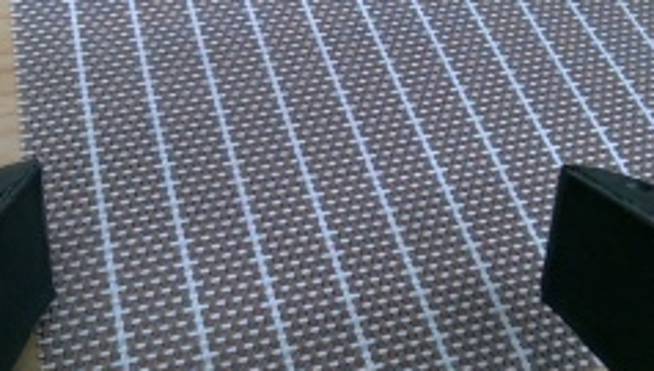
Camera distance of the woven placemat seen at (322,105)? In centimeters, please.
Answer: That's 12.2 cm.
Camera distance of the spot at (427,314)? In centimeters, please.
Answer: That's 10.5 cm.
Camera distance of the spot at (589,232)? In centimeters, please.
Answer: That's 8.7 cm.
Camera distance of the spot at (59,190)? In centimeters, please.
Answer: That's 10.3 cm.
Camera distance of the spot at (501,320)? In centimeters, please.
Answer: That's 10.8 cm.
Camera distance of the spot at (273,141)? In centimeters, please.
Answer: That's 11.6 cm.
